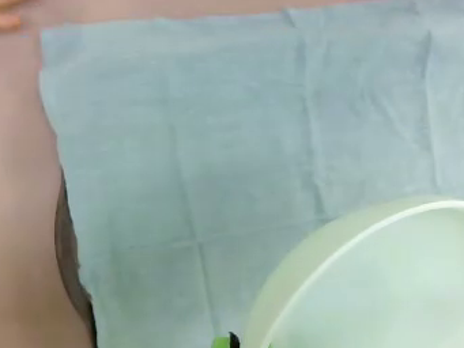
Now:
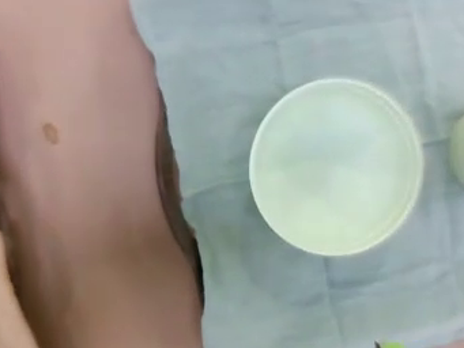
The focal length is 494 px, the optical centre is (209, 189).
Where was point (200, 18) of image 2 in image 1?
[104, 98]
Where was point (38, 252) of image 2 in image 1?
out of view
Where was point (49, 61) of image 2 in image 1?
out of view
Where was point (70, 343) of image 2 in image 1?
out of view
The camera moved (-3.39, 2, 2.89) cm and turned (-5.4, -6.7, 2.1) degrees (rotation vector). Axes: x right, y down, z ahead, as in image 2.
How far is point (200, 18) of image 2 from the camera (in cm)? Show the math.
Same point in image 1: (104, 98)
Lens distortion: too large to triangulate
Depth ~ 34.0 cm
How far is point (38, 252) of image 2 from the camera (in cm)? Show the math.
Same point in image 1: out of view, so can't triangulate
Depth ~ 36.2 cm
